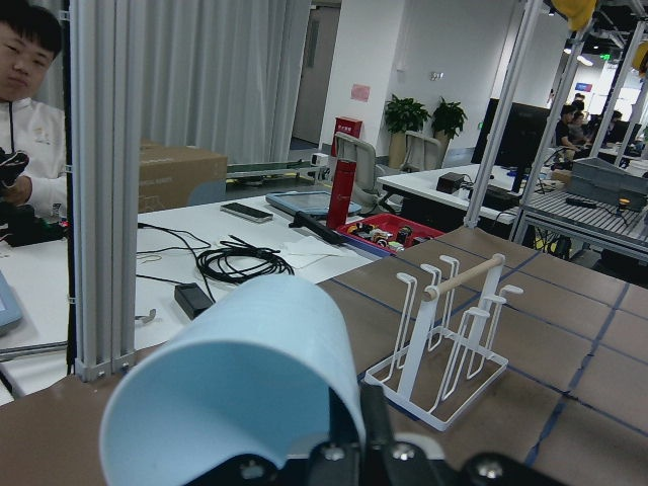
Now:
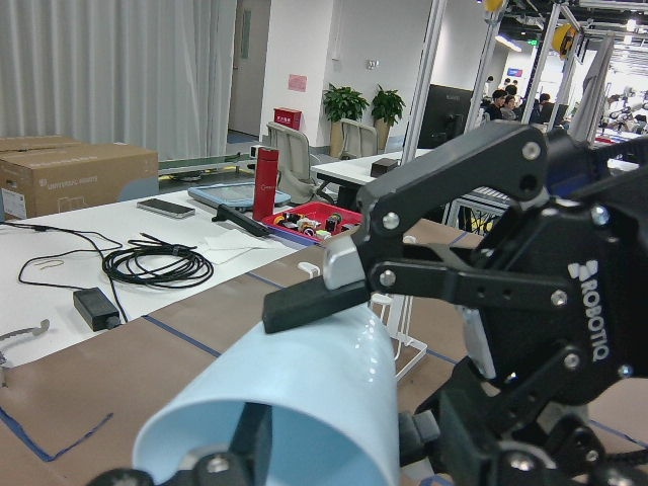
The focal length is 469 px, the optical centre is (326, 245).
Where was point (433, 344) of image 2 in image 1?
[514, 361]
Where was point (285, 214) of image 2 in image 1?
[357, 224]
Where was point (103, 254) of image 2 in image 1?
[195, 252]
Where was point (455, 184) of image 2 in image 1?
moved
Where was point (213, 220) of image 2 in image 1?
[289, 226]
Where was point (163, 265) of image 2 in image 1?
[250, 266]
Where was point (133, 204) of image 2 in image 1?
[217, 206]
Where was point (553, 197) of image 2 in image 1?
moved
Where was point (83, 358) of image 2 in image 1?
hidden
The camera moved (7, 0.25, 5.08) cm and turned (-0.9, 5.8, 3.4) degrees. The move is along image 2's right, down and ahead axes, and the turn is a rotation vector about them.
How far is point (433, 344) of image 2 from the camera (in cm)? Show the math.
In image 1: (514, 361)
Lens distortion: small
Corrected for the turn = (514, 361) rotated by (0.9, -5.8, -3.4) degrees = (466, 340)
Disparity in x = 466 - 433 = 33 px
Pixels from centre = 466 - 326 = 140 px
Depth = (focal length × move right - pixels from centre × move ahead) / disparity = (469 × 7 - 140 × 5.08) / 33 = (3283 - 711.2) / 33 = 2571.8 / 33 = 77.9 cm
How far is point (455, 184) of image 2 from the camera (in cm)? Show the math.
In image 1: it moved, so can't triangulate
Depth ≈ 15.2 cm
